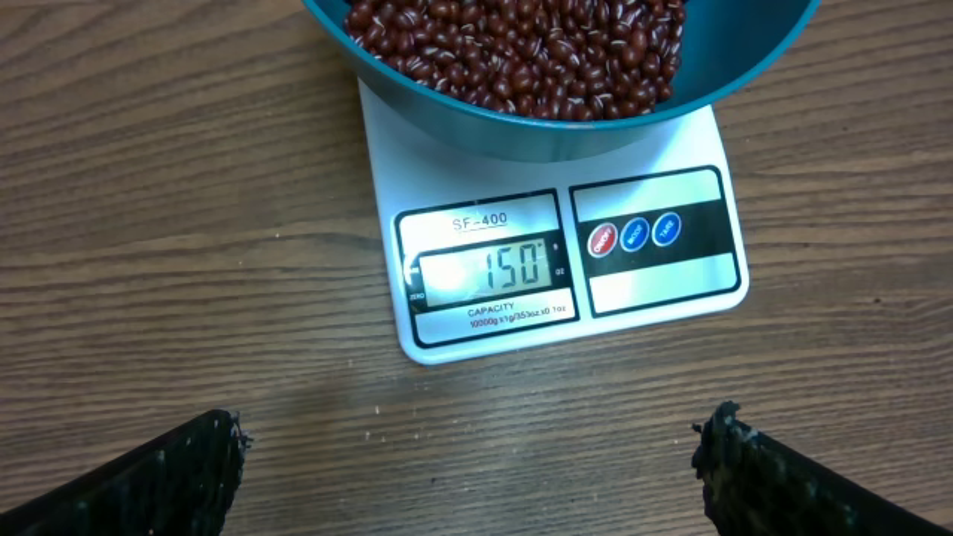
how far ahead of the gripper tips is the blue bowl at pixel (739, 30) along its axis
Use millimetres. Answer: Something like 108 mm.
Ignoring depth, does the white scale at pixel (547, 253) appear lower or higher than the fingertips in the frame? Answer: The white scale at pixel (547, 253) is higher in the frame.
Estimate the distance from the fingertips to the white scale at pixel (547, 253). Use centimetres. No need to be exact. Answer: Looks like 12 cm.
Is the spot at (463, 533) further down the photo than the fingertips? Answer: Yes.
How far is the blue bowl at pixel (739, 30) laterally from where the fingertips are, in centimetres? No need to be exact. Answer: Around 9 cm right.
